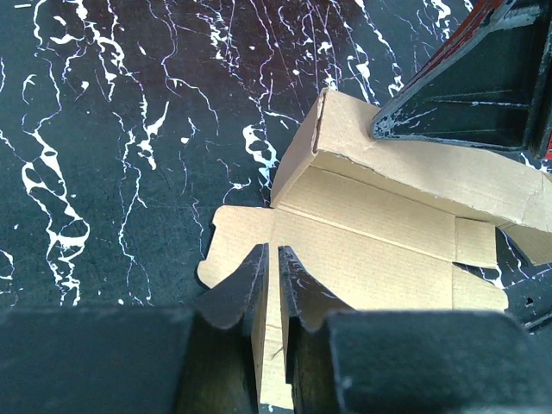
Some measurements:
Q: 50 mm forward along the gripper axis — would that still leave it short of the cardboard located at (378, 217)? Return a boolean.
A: true
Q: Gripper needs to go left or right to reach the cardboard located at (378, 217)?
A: right
